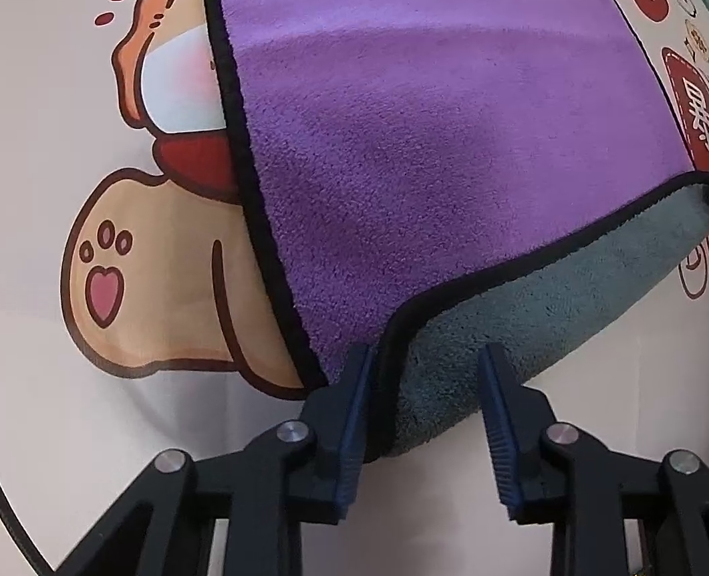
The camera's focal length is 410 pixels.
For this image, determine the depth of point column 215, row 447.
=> around 12.5 cm
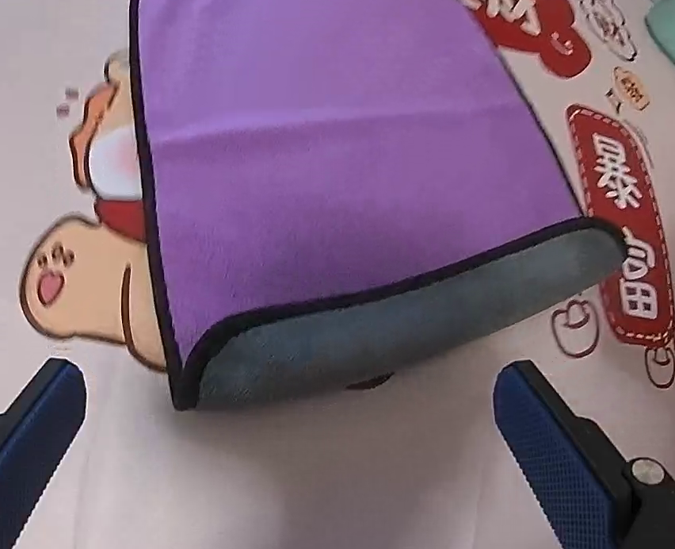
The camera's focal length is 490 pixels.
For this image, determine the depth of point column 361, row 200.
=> around 28.0 cm
